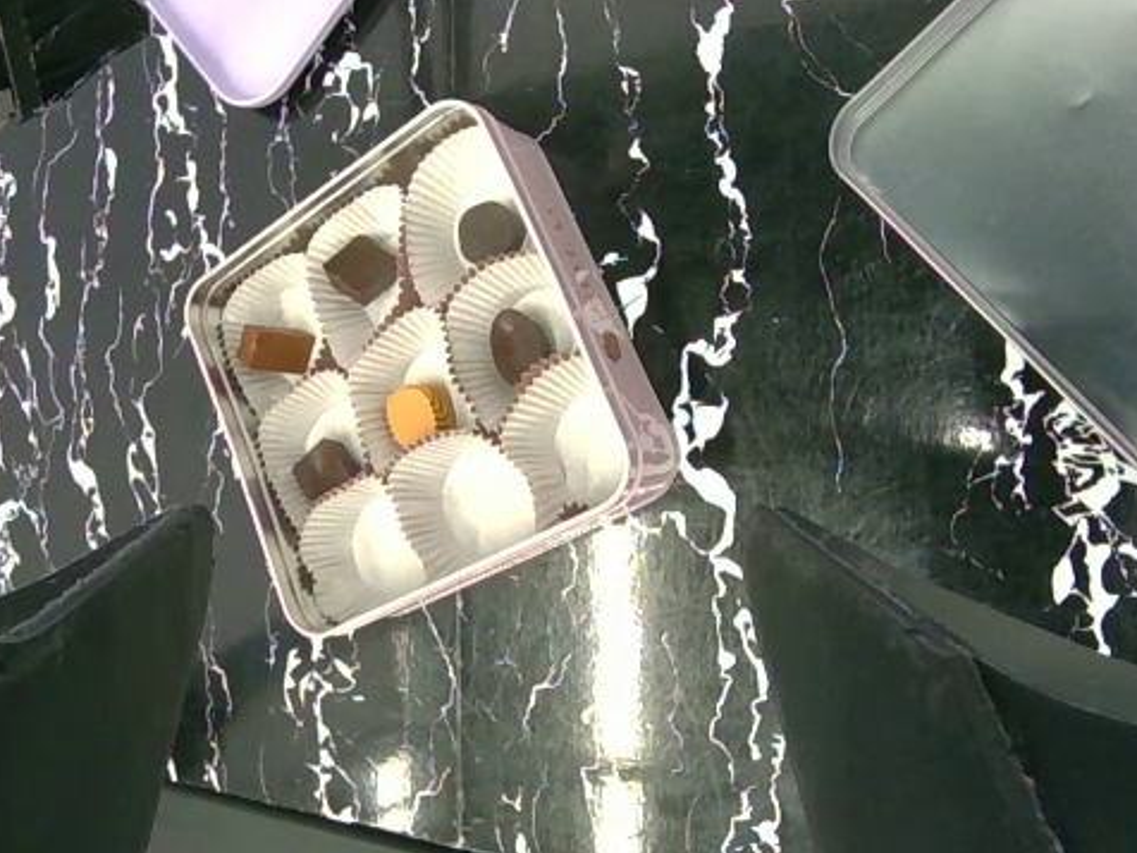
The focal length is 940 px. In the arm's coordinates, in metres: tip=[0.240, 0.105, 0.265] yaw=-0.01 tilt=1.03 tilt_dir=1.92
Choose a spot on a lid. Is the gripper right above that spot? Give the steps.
Lid: pixel (1045, 144)
Going straight down, the gripper lands at: (803, 491)
Error right in the image: about 0.088 m
Error up in the image: about 0.122 m
Image right, in the arm's axes = (cos(yaw), sin(yaw)) = (cos(-0.01), sin(-0.01)) = (1.000, -0.010)
Image up, in the arm's axes = (-sin(yaw), cos(yaw)) = (0.010, 1.000)
Move = error right * image right + error up * image up = 0.088 * (1.000, -0.010) + 0.122 * (0.010, 1.000) = (0.089, 0.121) m
Goal = tip + move = (0.240, 0.105) + (0.089, 0.121) = (0.329, 0.226) m
Distance to move = sqrt(0.089^2 + 0.121^2) = 0.150 m
Lined up (within 0.02 m)? 0.150 >= 0.02, so no
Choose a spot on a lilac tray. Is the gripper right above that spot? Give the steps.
Lilac tray: pixel (254, 3)
Going straight down, the gripper lands at: (803, 491)
Error right in the image: about -0.278 m
Error up in the image: about 0.262 m
Image right, in the arm's axes = (cos(yaw), sin(yaw)) = (cos(-0.01), sin(-0.01)) = (1.000, -0.010)
Image up, in the arm's axes = (-sin(yaw), cos(yaw)) = (0.010, 1.000)
Move = error right * image right + error up * image up = -0.278 * (1.000, -0.010) + 0.262 * (0.010, 1.000) = (-0.275, 0.265) m
Goal = tip + move = (0.240, 0.105) + (-0.275, 0.265) = (-0.035, 0.370) m
Distance to move = sqrt((-0.275)^2 + 0.265^2) = 0.382 m
Lined up (within 0.02 m)? 0.382 >= 0.02, so no
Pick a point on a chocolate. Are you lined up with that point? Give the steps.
Chocolate: pixel (361, 271)
Going straight down, the gripper lands at: (803, 491)
Error right in the image: about -0.194 m
Error up in the image: about 0.103 m
Image right, in the arm's axes = (cos(yaw), sin(yaw)) = (cos(-0.01), sin(-0.01)) = (1.000, -0.010)
Image up, in the arm's axes = (-sin(yaw), cos(yaw)) = (0.010, 1.000)
Move = error right * image right + error up * image up = -0.194 * (1.000, -0.010) + 0.103 * (0.010, 1.000) = (-0.193, 0.105) m
Goal = tip + move = (0.240, 0.105) + (-0.193, 0.105) = (0.047, 0.210) m
Distance to move = sqrt((-0.193)^2 + 0.105^2) = 0.220 m
Lined up (within 0.02 m)? 0.220 >= 0.02, so no
